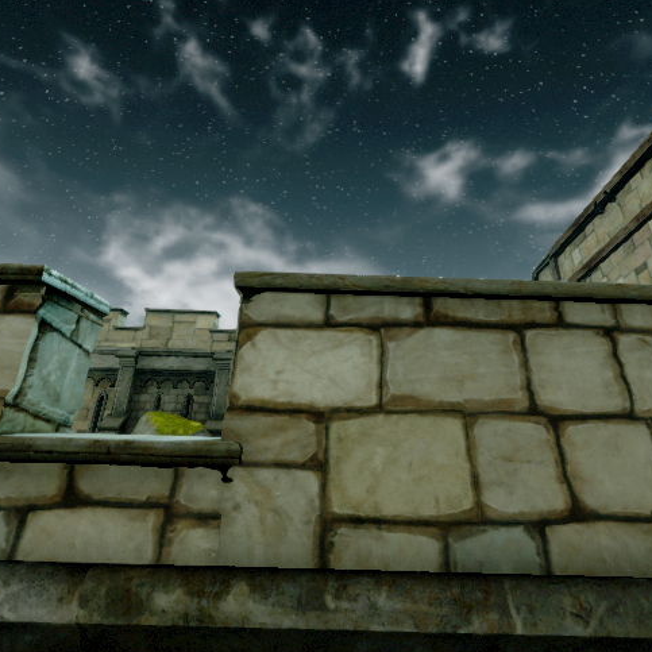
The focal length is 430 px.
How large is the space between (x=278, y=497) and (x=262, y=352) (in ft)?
1.99

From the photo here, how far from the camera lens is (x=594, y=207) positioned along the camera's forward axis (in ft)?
48.6

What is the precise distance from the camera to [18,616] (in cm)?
142

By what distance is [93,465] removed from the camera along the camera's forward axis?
175 cm

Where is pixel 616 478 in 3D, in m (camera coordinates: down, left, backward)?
(0.62, -1.17, -1.78)

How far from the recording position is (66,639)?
1.46 metres

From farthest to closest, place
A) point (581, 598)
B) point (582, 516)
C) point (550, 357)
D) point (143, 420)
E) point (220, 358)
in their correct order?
1. point (220, 358)
2. point (143, 420)
3. point (550, 357)
4. point (582, 516)
5. point (581, 598)

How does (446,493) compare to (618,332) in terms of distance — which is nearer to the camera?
(446,493)

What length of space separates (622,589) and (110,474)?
1901 mm

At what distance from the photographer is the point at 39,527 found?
166 cm

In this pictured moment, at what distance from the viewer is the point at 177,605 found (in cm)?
145

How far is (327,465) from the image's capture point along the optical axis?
1.77 meters

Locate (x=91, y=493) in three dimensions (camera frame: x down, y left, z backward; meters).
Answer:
(0.65, 0.92, -1.71)

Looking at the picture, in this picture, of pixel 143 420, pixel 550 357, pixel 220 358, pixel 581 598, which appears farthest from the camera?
pixel 220 358

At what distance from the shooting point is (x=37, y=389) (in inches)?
81.0

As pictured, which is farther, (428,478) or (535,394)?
(535,394)

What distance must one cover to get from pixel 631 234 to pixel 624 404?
1427 cm

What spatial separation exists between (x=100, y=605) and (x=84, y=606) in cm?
5

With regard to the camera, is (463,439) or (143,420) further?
(143,420)

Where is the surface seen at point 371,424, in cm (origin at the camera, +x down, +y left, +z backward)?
(41, -19, -184)

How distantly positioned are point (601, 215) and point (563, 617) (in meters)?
16.6

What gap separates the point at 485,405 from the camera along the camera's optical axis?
1890 mm

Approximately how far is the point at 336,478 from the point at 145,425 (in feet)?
39.6
